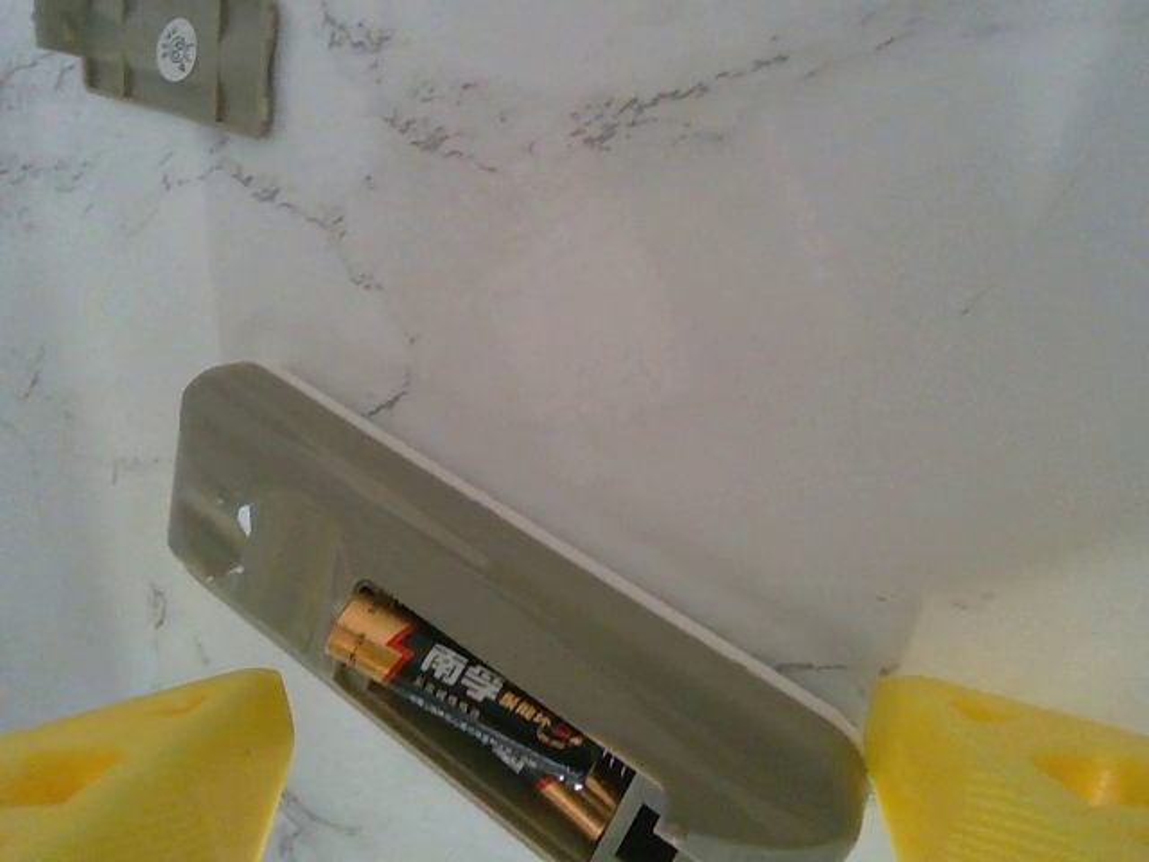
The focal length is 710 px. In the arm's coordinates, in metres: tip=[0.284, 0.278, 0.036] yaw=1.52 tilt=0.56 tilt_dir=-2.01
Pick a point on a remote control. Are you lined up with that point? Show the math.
Remote control: pixel (541, 595)
Where the gripper would land: (588, 700)
Gap right in the picture ~ -0.011 m
Gap up in the picture ~ 0.010 m
Picture right, in the arm's axes = (cos(yaw), sin(yaw)) = (cos(1.52), sin(1.52)) = (0.051, 0.999)
Picture up, in the arm's axes = (-sin(yaw), cos(yaw)) = (-0.999, 0.051)
Move = gap right * picture right + gap up * picture up = -0.011 * (0.051, 0.999) + 0.010 * (-0.999, 0.051) = (-0.011, -0.010) m
Goal = tip + move = (0.284, 0.278) + (-0.011, -0.010) = (0.273, 0.268) m
Length of the move = sqrt((-0.011)**2 + (-0.010)**2) = 0.015 m
Lined up (within 0.02 m)? 0.015 < 0.02, so yes
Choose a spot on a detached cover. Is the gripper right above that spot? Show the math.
Detached cover: pixel (171, 54)
Where the gripper would land: (588, 700)
Gap right in the picture ~ -0.100 m
Gap up in the picture ~ 0.097 m
Picture right, in the arm's axes = (cos(yaw), sin(yaw)) = (cos(1.52), sin(1.52)) = (0.051, 0.999)
Picture up, in the arm's axes = (-sin(yaw), cos(yaw)) = (-0.999, 0.051)
Move = gap right * picture right + gap up * picture up = -0.100 * (0.051, 0.999) + 0.097 * (-0.999, 0.051) = (-0.102, -0.095) m
Goal = tip + move = (0.284, 0.278) + (-0.102, -0.095) = (0.182, 0.183) m
Length of the move = sqrt((-0.102)**2 + (-0.095)**2) = 0.139 m
Lined up (within 0.02 m)? 0.139 >= 0.02, so no
